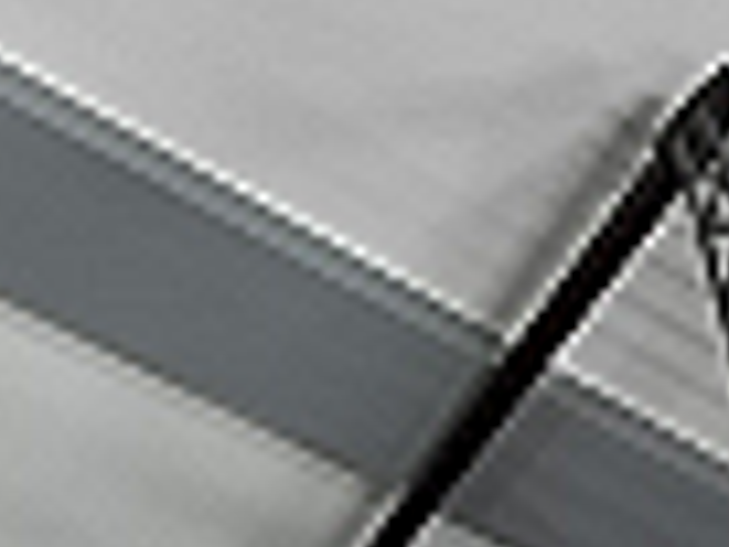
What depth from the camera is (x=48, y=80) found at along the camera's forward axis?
0.588m

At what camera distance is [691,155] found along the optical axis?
499mm

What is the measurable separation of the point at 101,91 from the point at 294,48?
112 millimetres

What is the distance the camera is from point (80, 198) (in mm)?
604

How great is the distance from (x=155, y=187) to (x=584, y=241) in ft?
0.848

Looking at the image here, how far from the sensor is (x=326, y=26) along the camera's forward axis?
55.3 cm

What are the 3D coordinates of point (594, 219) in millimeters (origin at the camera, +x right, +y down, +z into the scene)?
(145, -34, 590)

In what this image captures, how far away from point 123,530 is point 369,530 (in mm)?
196

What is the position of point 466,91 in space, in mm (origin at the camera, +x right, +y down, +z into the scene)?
(61, -106, 563)

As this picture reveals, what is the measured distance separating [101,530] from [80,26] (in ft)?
1.358

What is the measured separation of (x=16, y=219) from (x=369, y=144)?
21.5 centimetres

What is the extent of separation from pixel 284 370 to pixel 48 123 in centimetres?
20.0

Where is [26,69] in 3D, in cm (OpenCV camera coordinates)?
(-18.5, -11.4, 58.9)

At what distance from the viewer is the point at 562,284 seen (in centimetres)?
56.6

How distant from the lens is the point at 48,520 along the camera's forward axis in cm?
80.3

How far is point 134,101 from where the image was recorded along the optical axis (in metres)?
0.583

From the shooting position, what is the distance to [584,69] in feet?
1.807

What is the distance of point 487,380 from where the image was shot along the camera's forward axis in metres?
0.611
